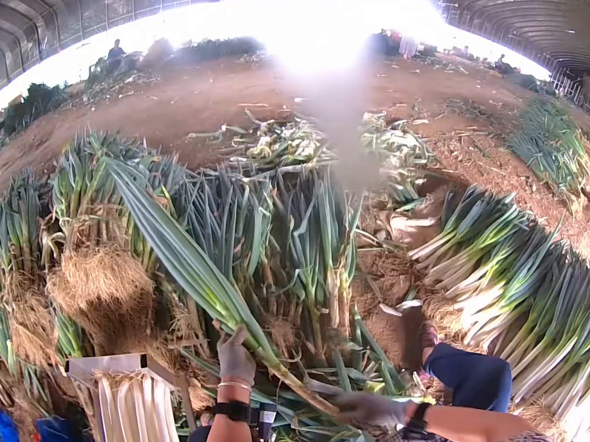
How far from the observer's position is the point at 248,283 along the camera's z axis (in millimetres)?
939

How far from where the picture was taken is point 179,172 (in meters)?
1.34

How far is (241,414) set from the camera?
349 millimetres

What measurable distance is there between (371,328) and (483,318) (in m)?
0.47

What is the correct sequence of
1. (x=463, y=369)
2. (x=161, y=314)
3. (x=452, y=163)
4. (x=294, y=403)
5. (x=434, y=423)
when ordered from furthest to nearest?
(x=452, y=163)
(x=161, y=314)
(x=294, y=403)
(x=463, y=369)
(x=434, y=423)

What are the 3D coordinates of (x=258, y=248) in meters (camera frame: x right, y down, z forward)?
(-0.143, 0.107, 1.043)

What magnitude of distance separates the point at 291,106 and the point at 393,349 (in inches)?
94.89

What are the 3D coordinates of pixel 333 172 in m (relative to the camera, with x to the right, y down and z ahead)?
(0.221, -0.283, 1.546)

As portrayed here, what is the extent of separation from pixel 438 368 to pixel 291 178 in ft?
3.84

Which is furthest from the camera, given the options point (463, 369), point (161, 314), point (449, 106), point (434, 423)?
point (449, 106)

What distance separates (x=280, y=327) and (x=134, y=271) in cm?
47.7

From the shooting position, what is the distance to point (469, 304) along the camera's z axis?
872mm

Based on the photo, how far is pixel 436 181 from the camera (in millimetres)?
1622

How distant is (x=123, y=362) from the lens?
554mm

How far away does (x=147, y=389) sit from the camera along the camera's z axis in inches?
20.99

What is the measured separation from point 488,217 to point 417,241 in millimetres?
476

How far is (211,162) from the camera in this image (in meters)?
1.71

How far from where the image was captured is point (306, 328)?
88.8 centimetres

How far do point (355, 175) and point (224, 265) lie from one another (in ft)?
3.03

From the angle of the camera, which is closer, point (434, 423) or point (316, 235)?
point (434, 423)

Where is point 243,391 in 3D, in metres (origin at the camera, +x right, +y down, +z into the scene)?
(-0.097, 0.283, 0.387)

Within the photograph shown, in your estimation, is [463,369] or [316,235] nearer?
[463,369]

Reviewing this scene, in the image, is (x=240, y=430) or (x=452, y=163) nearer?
(x=240, y=430)
